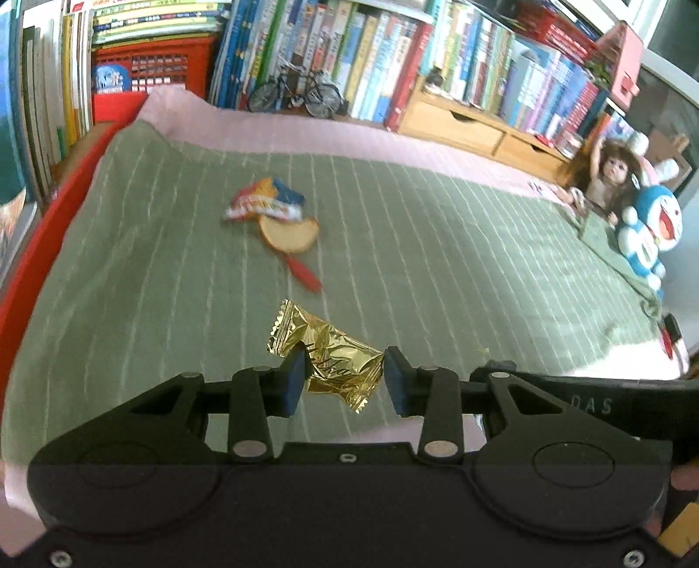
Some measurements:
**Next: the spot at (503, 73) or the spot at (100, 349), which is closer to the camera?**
spot at (100, 349)

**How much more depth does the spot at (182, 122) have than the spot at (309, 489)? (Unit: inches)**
14.8

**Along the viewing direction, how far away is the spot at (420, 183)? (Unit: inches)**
18.8

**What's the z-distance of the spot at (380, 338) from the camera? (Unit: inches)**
11.0

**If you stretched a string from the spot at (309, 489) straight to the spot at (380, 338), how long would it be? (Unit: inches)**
9.2

